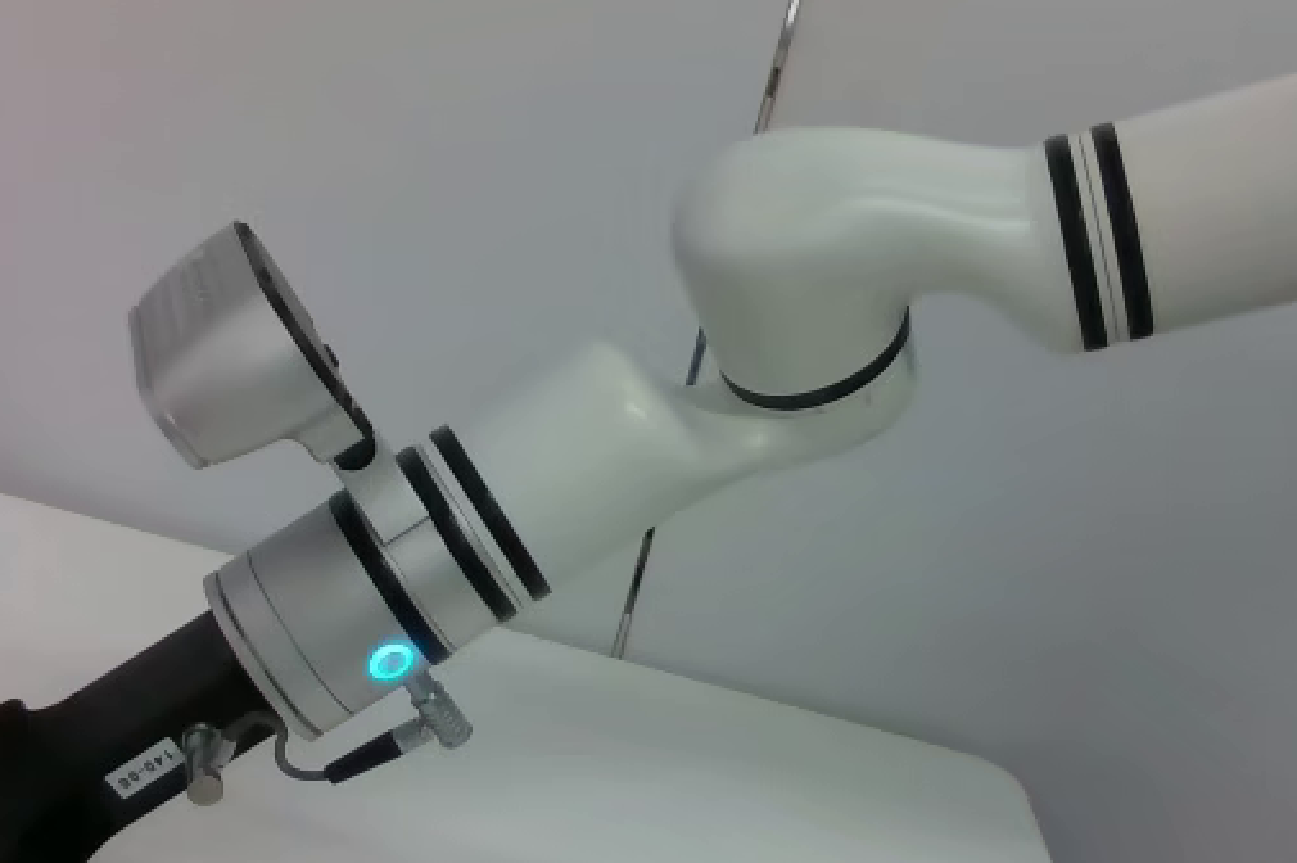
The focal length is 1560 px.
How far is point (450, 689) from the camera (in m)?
0.726
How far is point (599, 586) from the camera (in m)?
0.821
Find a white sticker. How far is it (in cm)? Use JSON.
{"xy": [163, 758], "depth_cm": 42.1}
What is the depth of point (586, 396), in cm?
42.0
